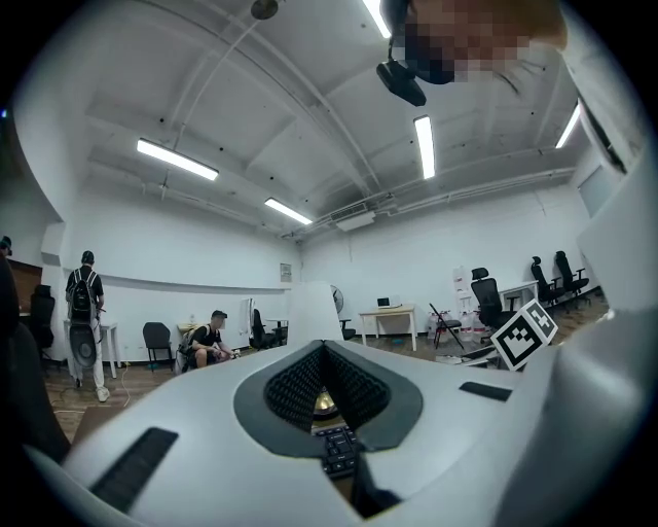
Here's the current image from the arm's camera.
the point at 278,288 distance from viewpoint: 4.70 metres
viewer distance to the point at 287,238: 5.22 metres
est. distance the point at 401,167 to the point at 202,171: 3.97 metres
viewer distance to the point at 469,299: 2.52 metres
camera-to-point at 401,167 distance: 3.12 metres
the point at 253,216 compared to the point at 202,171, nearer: The point at 202,171
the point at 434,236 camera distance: 3.37 metres
